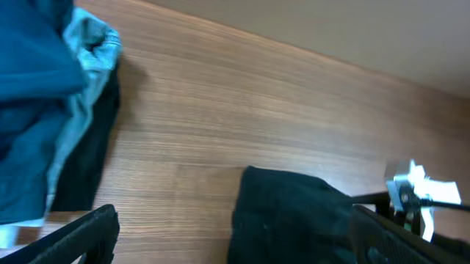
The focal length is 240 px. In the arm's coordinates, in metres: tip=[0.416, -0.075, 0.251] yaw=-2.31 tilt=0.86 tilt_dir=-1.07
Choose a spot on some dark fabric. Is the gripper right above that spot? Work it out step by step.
Dark fabric: pixel (81, 175)
Where the gripper would land: (167, 216)
Error right in the image ≈ -0.108 m
Error up in the image ≈ 0.045 m
Image right, in the arm's axes = (cos(yaw), sin(yaw)) = (cos(-2.31), sin(-2.31)) = (-0.674, -0.739)
Image up, in the arm's axes = (-sin(yaw), cos(yaw)) = (0.739, -0.674)
Move = error right × image right + error up × image up = -0.108 × (-0.674, -0.739) + 0.045 × (0.739, -0.674) = (0.106, 0.049) m
Target = tip + move = (0.416, -0.075) + (0.106, 0.049) = (0.522, -0.026) m
Distance to move = √(0.106² + 0.049²) = 0.117 m
Lined up (within 0.02 m)? 0.117 ≥ 0.02, so no
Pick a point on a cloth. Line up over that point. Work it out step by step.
Cloth: pixel (41, 74)
Where the gripper would land: (167, 216)
Error right in the image ≈ -0.135 m
Error up in the image ≈ 0.120 m
Image right, in the arm's axes = (cos(yaw), sin(yaw)) = (cos(-2.31), sin(-2.31)) = (-0.674, -0.739)
Image up, in the arm's axes = (-sin(yaw), cos(yaw)) = (0.739, -0.674)
Move = error right × image right + error up × image up = -0.135 × (-0.674, -0.739) + 0.120 × (0.739, -0.674) = (0.180, 0.019) m
Target = tip + move = (0.416, -0.075) + (0.180, 0.019) = (0.596, -0.056) m
Distance to move = √(0.180² + 0.019²) = 0.181 m
Lined up before moving (within 0.02 m)? 0.181 ≥ 0.02, so no
